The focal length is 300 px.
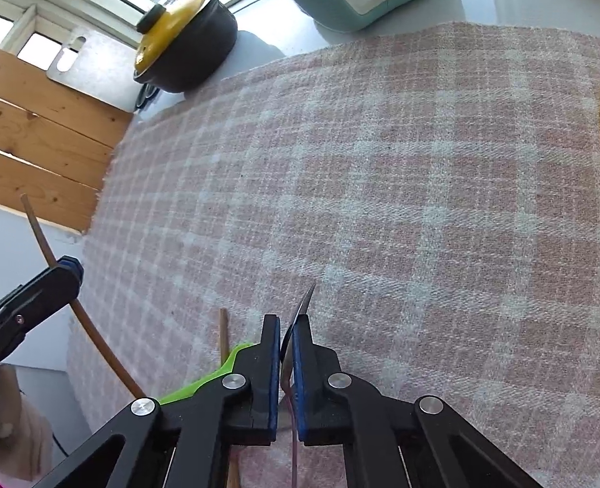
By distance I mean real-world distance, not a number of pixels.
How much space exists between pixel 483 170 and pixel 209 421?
0.16m

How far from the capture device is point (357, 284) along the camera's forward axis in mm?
153

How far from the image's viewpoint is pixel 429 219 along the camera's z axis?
13.8cm

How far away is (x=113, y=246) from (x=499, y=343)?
443 mm

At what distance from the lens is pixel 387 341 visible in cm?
13.5

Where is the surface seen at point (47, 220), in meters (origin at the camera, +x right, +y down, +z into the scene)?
(-0.482, -0.047, 0.411)

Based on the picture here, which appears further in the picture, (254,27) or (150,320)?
(254,27)

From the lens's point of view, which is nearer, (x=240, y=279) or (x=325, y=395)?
(x=325, y=395)

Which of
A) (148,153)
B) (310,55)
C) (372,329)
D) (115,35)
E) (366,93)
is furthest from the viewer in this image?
(115,35)

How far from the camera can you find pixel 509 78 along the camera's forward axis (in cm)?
12.2

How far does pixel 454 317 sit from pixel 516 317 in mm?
31

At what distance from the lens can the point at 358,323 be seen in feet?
0.48

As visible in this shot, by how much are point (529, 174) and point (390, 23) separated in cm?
16.7

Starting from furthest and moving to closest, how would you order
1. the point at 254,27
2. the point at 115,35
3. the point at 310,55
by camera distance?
the point at 115,35, the point at 254,27, the point at 310,55

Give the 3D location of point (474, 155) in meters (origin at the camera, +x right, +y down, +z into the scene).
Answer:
(0.092, -0.046, 0.130)

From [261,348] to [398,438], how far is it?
0.05 metres

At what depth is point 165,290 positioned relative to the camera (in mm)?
253

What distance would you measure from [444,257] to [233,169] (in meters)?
0.18

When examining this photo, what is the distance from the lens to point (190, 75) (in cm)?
32.2

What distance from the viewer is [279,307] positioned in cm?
17.7

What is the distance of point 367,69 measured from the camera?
7.23 inches

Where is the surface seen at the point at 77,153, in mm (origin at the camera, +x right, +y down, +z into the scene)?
(-432, -179, 436)

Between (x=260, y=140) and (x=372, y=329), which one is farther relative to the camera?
(x=260, y=140)
